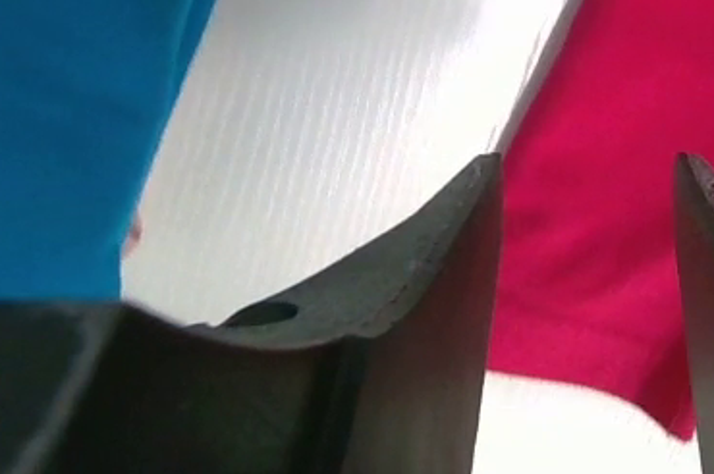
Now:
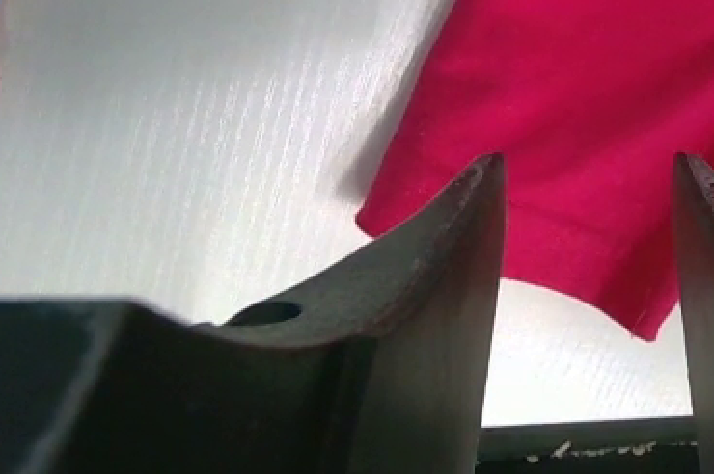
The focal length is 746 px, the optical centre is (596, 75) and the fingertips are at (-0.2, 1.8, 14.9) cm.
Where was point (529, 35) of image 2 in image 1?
[575, 171]
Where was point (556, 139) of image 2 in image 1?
[598, 259]
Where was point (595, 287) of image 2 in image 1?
[634, 386]
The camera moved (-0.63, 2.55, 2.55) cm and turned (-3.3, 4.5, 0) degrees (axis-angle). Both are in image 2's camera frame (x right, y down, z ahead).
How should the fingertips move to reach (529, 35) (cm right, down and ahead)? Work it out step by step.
In image 1: (575, 171)
Lens distortion: small
Without the rotation = (575, 171) rotated by (3.3, -4.5, 0) degrees = (516, 128)
Disparity in y = 128 − 35 = 93 px
Pixels from centre = 128 − 75 = 53 px
Depth = (focal length × move down − pixels from centre × move ahead) ÷ disparity = (746 × 2.55 − 53 × 2.55) ÷ 93 = (1902.3 − 135.15) ÷ 93 = 1767.15 ÷ 93 = 19.0 cm
Right of the camera = (x − centre x) × depth ÷ focal length = (529 − 596) × 19.0 ÷ 746 = -1.7 cm
Down from the camera = (y − centre y) × depth ÷ focal length = (35 − 75) × 19.0 ÷ 746 = -1.0 cm
From the fingertips = (right, down, depth) − fingertips = (-1.7, -1.0, 19.0) − (-0.2, 1.8, 14.9) = (-1.5, -2.8, 4.1) cm
Is that point where the fingertips would close? no
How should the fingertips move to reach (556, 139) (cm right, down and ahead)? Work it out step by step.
In image 1: (598, 259)
Lens distortion: small
Without the rotation = (598, 259) rotated by (3.3, -4.5, 0) degrees = (540, 214)
Disparity in y = 214 − 139 = 75 px
Pixels from centre = 214 − 75 = 139 px
Depth = (focal length × move down − pixels from centre × move ahead) ÷ disparity = (746 × 2.55 − 139 × 2.55) ÷ 75 = (1902.3 − 354.45) ÷ 75 = 1547.85 ÷ 75 = 20.6 cm
Right of the camera = (x − centre x) × depth ÷ focal length = (556 − 596) × 20.6 ÷ 746 = -1.1 cm
Down from the camera = (y − centre y) × depth ÷ focal length = (139 − 75) × 20.6 ÷ 746 = 1.8 cm
From the fingertips = (right, down, depth) − fingertips = (-1.1, 1.8, 20.6) − (-0.2, 1.8, 14.9) = (-0.9, 0.0, 5.7) cm
Is that point where the fingertips would close? no
